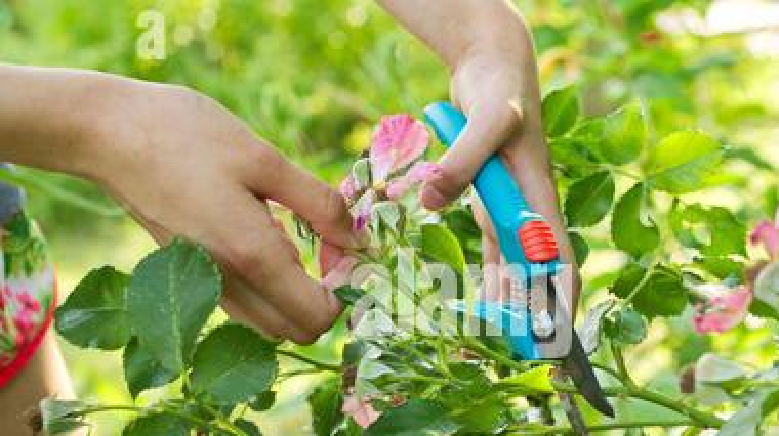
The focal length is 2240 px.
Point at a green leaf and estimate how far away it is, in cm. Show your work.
Position in the image: (173, 301)
Edge pixels: (160, 363), (185, 242)
Size in the image = √((185 − 160)² + (363 − 242)²) = 124 px
Real size ≈ 5.6 cm
Distance = focal length × real size ÷ size in the image = 2240 × 5.6 ÷ 124 = 101.2 cm
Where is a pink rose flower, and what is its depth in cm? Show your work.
Position in the image: (390, 166)
Edge pixels: (353, 228), (421, 123)
Size in the image = √((421 − 353)² + (228 − 123)²) = 125 px
Real size ≈ 6.0 cm
Distance = focal length × real size ÷ size in the image = 2240 × 6.0 ÷ 125 = 107.5 cm
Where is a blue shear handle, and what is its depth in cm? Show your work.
Position in the image: (490, 187)
Edge pixels: (439, 103), (544, 269)
Size in the image = √((544 − 439)² + (269 − 103)²) = 196 px
Real size ≈ 9.9 cm
Distance = focal length × real size ÷ size in the image = 2240 × 9.9 ÷ 196 = 113.1 cm
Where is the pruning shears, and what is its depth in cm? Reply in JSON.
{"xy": [529, 279], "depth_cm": 107.9}
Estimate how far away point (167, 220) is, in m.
1.063
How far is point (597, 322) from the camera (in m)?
1.079
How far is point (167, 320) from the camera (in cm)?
101.1
